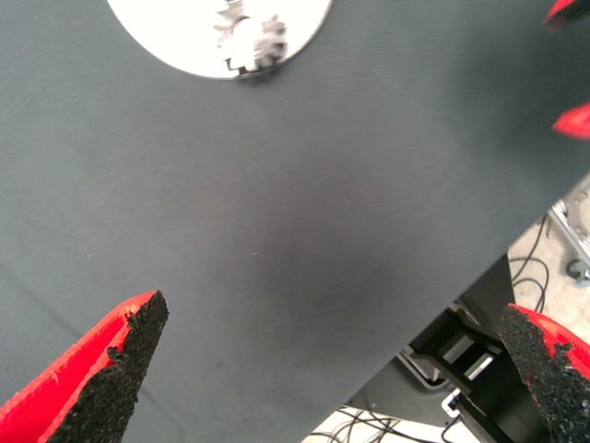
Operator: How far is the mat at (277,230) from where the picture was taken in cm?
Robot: 23.2
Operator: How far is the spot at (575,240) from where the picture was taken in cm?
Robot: 110.1
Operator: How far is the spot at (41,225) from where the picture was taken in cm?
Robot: 21.1
